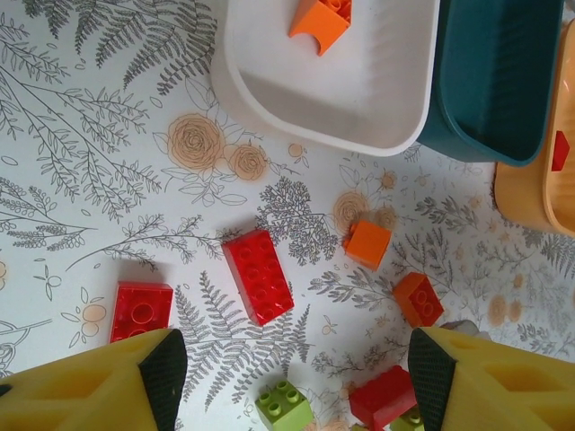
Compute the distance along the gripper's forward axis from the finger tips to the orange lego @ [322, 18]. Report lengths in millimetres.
Roughly 222 millimetres.
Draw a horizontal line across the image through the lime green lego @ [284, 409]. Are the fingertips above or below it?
Above.
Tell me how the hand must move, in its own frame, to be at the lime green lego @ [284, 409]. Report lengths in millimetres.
Left 7 millimetres, down 166 millimetres and forward 98 millimetres.
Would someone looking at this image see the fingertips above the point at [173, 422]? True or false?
True.
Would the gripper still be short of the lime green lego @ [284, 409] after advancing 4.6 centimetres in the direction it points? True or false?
True.
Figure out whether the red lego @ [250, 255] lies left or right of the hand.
Left.
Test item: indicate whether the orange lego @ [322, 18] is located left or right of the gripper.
Right.
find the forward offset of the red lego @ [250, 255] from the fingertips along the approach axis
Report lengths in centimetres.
Roughly 13.8 centimetres.
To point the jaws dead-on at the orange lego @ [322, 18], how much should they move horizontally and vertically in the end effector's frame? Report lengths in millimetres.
Right 20 millimetres and up 91 millimetres.
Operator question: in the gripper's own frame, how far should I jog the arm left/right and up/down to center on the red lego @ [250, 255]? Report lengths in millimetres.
Left 30 millimetres and down 60 millimetres.
